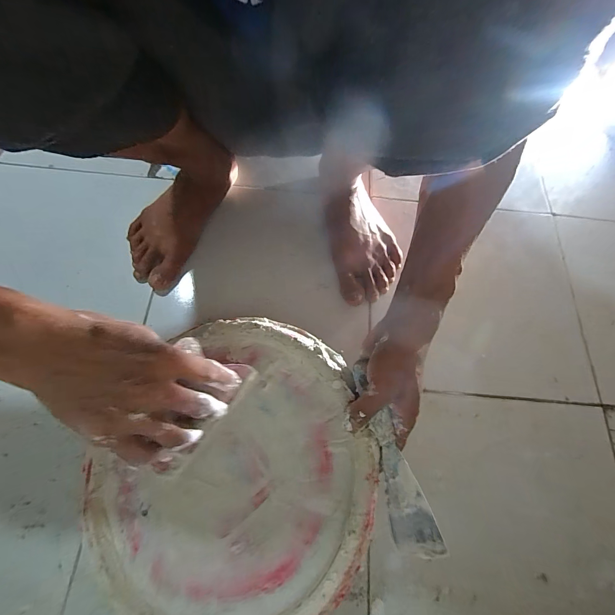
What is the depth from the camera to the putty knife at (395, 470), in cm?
30.6
